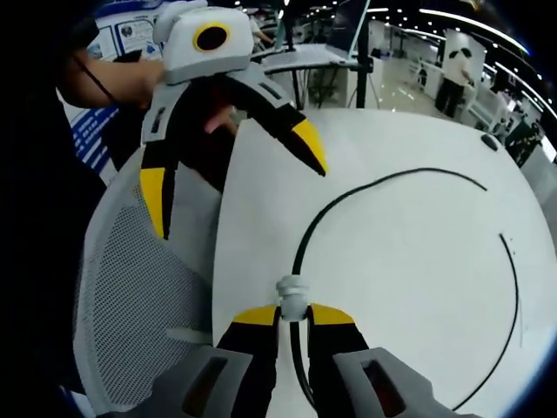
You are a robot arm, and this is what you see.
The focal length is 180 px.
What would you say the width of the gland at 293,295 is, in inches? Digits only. 0.7
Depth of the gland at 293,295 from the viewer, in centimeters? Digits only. 11.5
